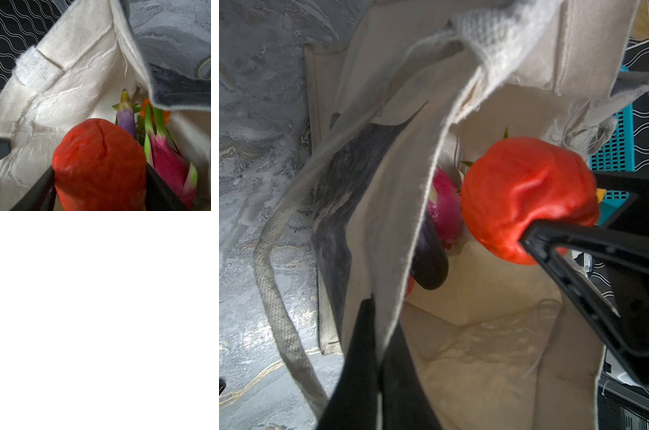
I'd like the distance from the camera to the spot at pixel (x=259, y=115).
9 in
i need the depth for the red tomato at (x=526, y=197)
5 in
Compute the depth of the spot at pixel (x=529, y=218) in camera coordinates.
5 in
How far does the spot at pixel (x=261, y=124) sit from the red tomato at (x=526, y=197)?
11 in
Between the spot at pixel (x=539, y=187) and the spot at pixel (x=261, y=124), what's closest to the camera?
the spot at pixel (x=539, y=187)
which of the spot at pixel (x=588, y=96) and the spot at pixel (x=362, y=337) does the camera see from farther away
the spot at pixel (x=588, y=96)
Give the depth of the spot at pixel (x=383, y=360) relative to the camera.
3 in
